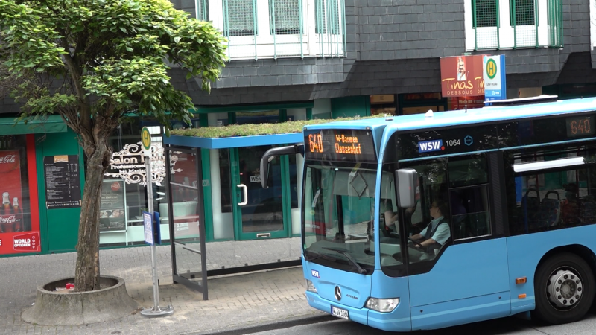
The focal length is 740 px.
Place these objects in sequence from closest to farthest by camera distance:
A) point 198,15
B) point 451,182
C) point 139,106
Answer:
point 451,182
point 139,106
point 198,15

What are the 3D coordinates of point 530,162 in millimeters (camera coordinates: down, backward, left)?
(-57, -8719, -2743)

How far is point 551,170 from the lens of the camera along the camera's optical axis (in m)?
8.78

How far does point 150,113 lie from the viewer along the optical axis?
10539mm

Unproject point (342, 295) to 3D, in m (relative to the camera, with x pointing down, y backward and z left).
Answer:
(1.48, -8.55, -0.51)

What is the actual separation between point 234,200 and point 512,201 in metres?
7.64

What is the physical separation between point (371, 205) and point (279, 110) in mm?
8373

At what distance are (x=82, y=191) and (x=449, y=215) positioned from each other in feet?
31.0

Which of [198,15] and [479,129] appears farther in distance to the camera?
[198,15]

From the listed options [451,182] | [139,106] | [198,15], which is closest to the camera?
[451,182]

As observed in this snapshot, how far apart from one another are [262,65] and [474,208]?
7173 millimetres

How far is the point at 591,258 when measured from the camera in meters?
9.09

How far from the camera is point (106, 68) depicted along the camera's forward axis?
9.81 metres

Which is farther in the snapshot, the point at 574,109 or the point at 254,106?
the point at 254,106

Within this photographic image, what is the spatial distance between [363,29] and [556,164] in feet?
26.2

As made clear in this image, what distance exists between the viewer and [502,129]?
8.63 metres

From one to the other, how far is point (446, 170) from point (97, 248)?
17.6ft

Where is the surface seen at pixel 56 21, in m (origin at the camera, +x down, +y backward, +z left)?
(-1.94, -9.79, 3.20)

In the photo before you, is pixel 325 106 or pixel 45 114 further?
pixel 325 106

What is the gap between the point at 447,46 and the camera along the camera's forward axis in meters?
16.5

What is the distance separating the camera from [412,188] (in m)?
7.61

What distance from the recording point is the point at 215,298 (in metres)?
11.4

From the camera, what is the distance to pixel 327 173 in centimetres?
884
